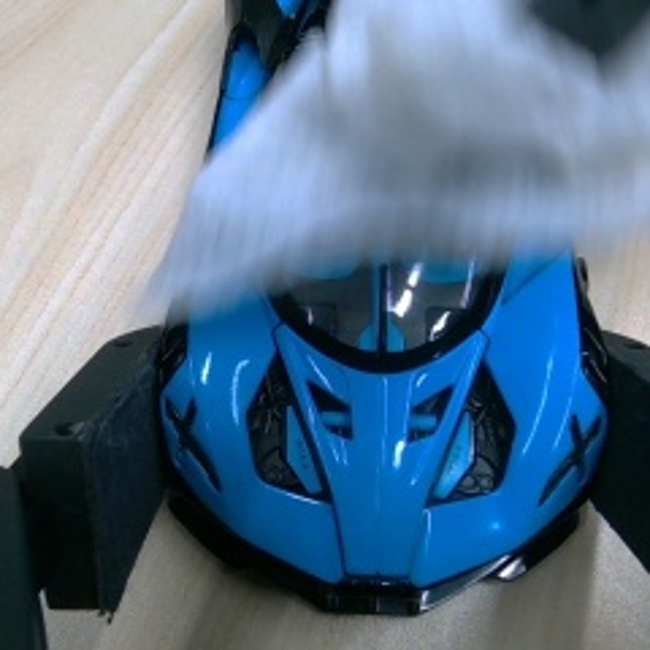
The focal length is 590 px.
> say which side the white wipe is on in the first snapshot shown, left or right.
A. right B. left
A.
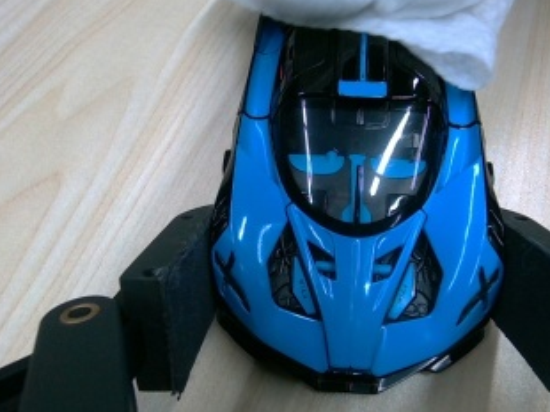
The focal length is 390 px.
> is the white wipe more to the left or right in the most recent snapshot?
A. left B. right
B.
